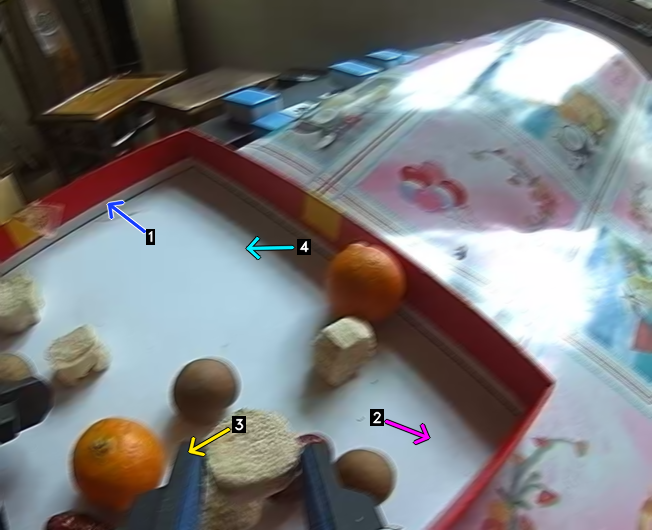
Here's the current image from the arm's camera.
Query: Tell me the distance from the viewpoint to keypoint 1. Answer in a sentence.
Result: In this image, the depth of keypoint 1 is roughly 25.7 centimetres.
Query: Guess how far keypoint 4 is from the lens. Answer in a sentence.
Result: The distance between the lens and keypoint 4 is 23.3 centimetres.
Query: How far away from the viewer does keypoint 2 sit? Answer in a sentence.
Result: The distance from the camera to keypoint 2 is 16.2 centimetres.
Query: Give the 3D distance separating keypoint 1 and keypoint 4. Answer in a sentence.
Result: The 3D distance between keypoint 1 and keypoint 4 comes to 10.4 centimetres.
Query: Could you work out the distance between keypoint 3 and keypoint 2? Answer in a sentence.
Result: In the real scene, keypoint 3 and keypoint 2 are separated by 9.9 centimetres, point to point.
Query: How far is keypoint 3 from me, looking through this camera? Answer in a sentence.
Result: The camera sees keypoint 3 at a depth of 10.2 centimetres.
